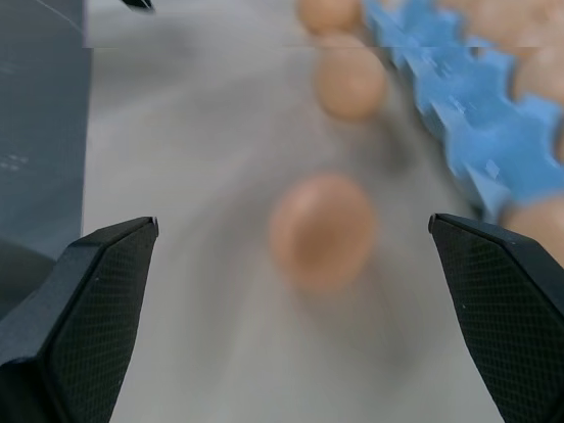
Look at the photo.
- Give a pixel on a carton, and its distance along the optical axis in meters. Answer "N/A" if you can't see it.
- x=486, y=139, 0.204 m
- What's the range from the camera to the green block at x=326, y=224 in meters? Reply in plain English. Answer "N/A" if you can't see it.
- N/A
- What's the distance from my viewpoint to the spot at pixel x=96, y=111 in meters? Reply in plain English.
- I'd say 0.249 m.
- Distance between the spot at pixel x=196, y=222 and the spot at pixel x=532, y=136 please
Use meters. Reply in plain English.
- I'd say 0.166 m.
